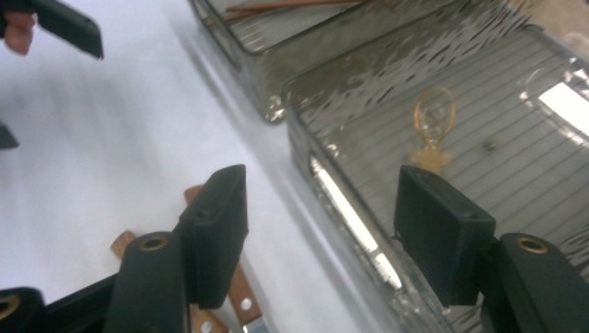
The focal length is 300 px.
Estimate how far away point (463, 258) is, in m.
0.071
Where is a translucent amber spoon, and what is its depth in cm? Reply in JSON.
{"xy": [434, 113], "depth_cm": 23.8}
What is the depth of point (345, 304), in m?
0.187
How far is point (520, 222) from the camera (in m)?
0.200
